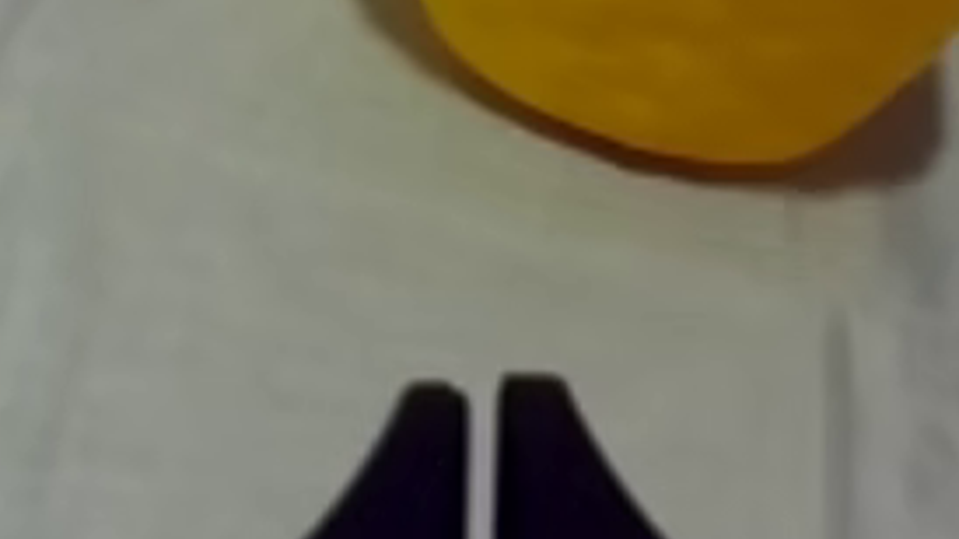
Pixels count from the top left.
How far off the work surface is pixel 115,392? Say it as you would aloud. zero millimetres
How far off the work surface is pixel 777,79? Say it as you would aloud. forty-four millimetres
